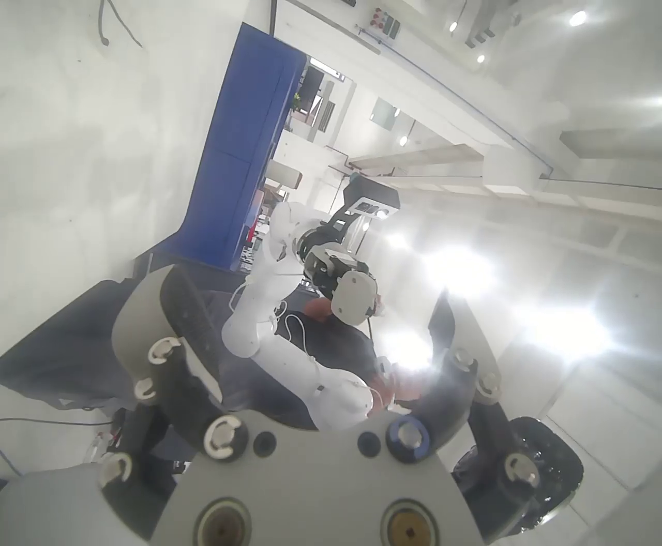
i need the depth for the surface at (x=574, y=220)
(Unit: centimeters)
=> 433.6 cm.
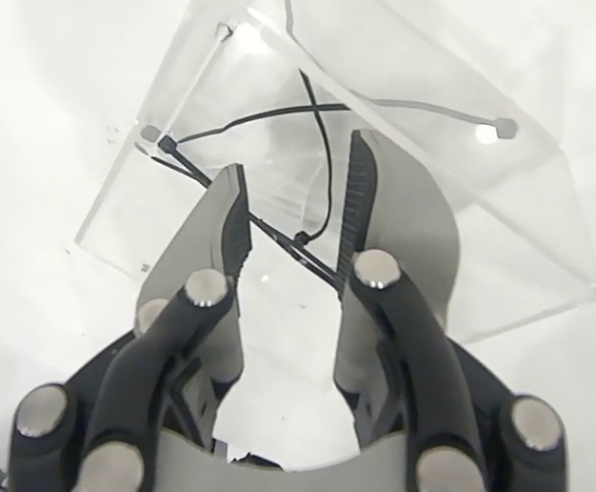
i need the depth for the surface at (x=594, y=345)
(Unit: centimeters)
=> 17.1 cm.
